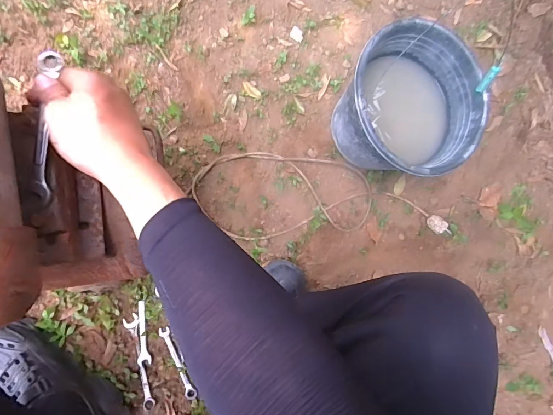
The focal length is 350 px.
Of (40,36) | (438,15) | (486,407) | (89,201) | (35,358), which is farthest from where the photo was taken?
(438,15)

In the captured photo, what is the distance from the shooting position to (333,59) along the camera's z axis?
79.4cm

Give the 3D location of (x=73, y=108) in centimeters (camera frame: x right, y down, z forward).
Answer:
(-16.5, -8.0, 28.4)

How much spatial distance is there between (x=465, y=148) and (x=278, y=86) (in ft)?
1.303

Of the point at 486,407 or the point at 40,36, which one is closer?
the point at 486,407

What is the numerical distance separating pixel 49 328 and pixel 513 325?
1.022 meters

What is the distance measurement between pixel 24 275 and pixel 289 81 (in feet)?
2.101

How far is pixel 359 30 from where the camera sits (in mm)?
800

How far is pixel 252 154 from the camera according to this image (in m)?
0.754

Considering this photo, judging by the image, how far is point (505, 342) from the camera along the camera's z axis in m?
0.863

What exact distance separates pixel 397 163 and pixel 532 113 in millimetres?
511

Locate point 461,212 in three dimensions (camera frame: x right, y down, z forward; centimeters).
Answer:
(44.4, 1.1, 83.5)

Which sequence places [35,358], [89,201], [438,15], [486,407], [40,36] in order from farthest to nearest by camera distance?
[438,15] > [40,36] > [35,358] > [89,201] > [486,407]

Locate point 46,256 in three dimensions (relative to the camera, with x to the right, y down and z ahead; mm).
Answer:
(-230, 49, 349)

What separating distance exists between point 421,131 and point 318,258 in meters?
0.363

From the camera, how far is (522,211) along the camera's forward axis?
2.736 ft

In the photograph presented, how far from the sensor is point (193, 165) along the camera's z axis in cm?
72.6

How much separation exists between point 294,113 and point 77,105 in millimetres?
542

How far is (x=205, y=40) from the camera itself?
0.741 meters

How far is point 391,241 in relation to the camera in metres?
0.807

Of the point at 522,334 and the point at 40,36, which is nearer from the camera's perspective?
the point at 40,36

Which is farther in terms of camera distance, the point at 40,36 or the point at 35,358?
the point at 40,36

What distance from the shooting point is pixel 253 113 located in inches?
29.73
